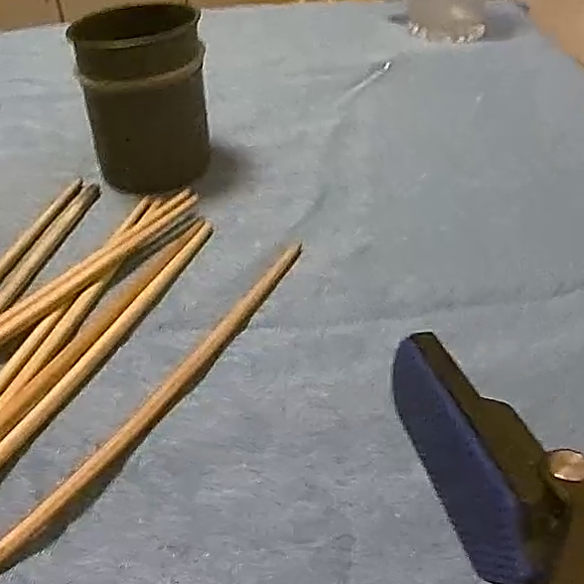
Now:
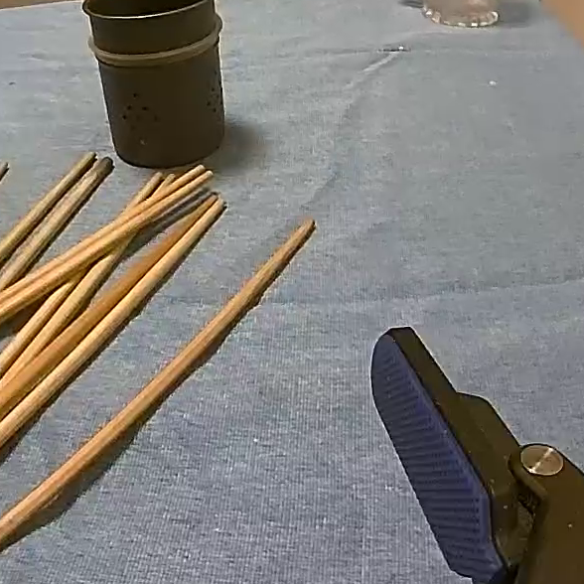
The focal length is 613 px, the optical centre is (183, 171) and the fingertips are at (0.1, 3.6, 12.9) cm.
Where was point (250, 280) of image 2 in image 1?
[237, 305]
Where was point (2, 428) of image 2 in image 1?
out of view
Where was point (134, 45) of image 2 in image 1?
[118, 71]
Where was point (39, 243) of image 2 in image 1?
[27, 271]
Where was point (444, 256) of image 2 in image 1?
[430, 275]
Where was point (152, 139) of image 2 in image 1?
[136, 166]
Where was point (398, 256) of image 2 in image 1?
[385, 277]
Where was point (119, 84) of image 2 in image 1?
[104, 111]
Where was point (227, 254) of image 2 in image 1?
[214, 279]
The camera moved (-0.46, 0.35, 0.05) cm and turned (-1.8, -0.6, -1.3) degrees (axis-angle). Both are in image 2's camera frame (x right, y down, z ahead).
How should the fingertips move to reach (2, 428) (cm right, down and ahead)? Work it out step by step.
In image 1: out of view, so can't triangulate
Depth: about 21.4 cm
Right of the camera: about -7.0 cm
Down from the camera: about 9.9 cm
From the fingertips = (right, down, depth) - fingertips = (-7.0, 9.9, 21.4) - (0.1, 3.6, 12.9) = (-7.1, 6.3, 8.5) cm
Between the fingers? no
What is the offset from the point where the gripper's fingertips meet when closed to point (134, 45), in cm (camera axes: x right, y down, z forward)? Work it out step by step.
In image 1: (118, 71)
Lens distortion: small
Without the rotation = (118, 71) rotated by (1.8, 0.6, 1.3) degrees = (127, 50)
Shift in x = 127 - 134 = -7 px, too small to triangulate
Depth: about 33.4 cm
Right of the camera = (x - centre x) * depth / focal length = (134 - 183) * 33.4 / 613 = -2.7 cm
Down from the camera = (y - centre y) * depth / focal length = (45 - 171) * 33.4 / 613 = -6.9 cm
From the fingertips = (right, down, depth) - fingertips = (-2.7, -6.9, 33.4) - (0.1, 3.6, 12.9) = (-2.8, -10.5, 20.5) cm
Between the fingers? no
